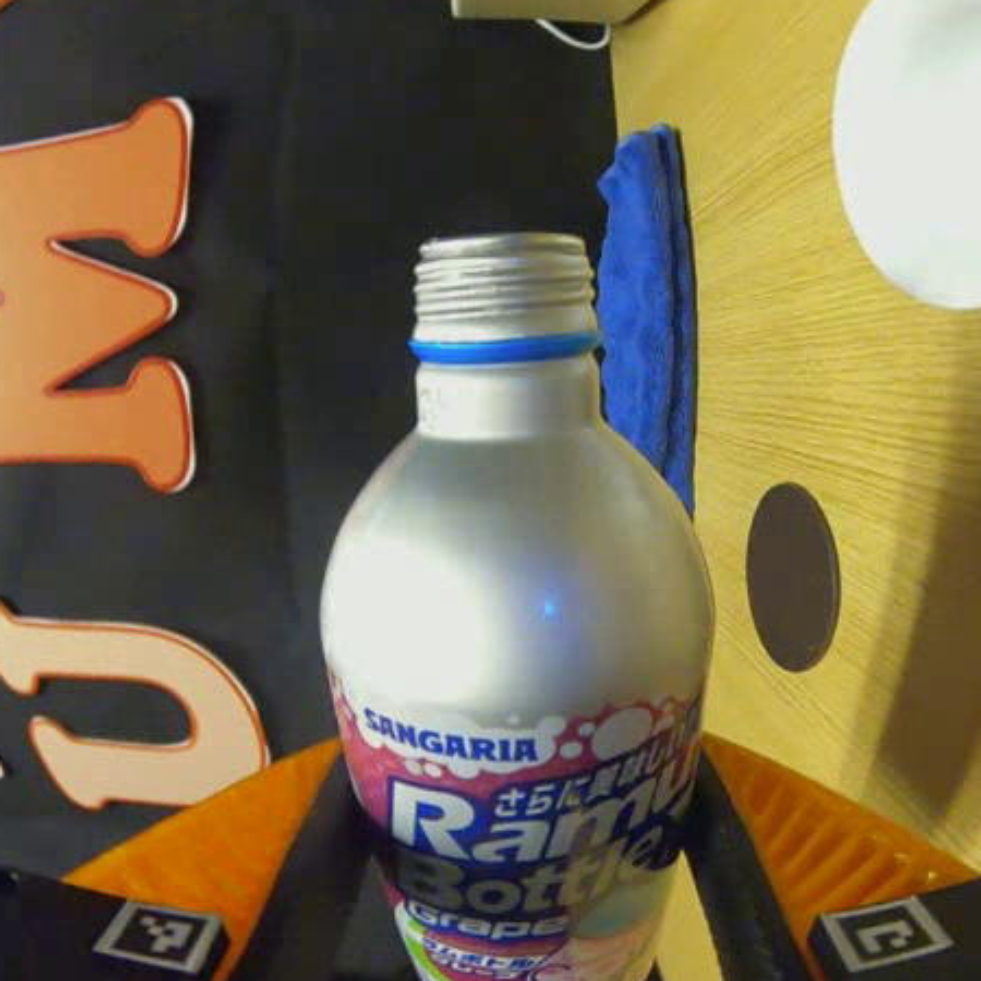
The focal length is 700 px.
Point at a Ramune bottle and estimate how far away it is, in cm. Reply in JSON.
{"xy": [517, 646], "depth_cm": 8.8}
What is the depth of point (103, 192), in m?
0.473
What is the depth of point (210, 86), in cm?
49.6
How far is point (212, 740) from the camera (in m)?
0.537
